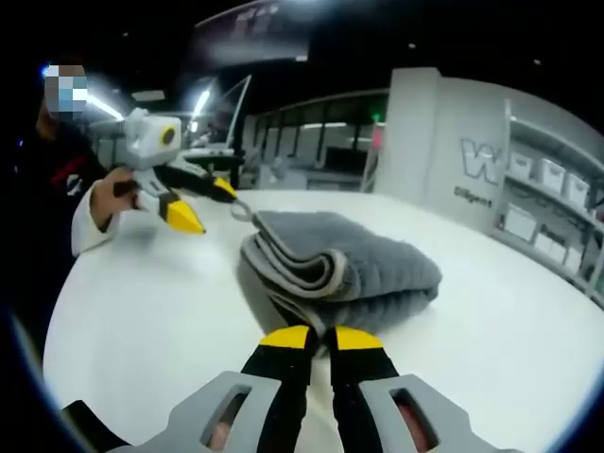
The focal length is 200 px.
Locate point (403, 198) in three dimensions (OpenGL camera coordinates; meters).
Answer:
(1.402, 0.406, -2.517)

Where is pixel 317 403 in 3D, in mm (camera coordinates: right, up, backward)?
(7, -112, -90)

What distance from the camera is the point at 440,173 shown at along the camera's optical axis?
2039mm

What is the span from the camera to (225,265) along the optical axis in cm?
23.2

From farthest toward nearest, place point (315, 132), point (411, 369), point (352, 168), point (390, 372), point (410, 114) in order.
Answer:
point (315, 132) > point (352, 168) > point (410, 114) > point (411, 369) > point (390, 372)

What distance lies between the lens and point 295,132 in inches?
187.49

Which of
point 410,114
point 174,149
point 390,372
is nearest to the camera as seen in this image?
point 390,372

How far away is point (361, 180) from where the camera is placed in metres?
2.82

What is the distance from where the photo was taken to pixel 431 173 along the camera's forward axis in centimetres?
213.3

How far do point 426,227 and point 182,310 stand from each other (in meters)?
0.65

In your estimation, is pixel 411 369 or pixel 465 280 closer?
pixel 411 369

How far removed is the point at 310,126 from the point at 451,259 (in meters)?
4.77

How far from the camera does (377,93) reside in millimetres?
2869

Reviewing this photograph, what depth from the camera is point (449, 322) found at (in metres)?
0.16

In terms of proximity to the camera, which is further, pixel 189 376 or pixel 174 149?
pixel 174 149

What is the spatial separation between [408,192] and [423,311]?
2673 mm

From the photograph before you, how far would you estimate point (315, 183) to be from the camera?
229.7cm

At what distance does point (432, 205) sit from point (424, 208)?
119 millimetres

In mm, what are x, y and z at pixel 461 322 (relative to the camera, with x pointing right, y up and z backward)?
(184, -111, -157)

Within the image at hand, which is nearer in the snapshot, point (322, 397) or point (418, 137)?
point (322, 397)

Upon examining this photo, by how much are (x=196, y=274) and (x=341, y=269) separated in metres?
0.17

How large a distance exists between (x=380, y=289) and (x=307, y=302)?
0.173 ft

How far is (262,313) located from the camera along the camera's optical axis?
16.6 cm
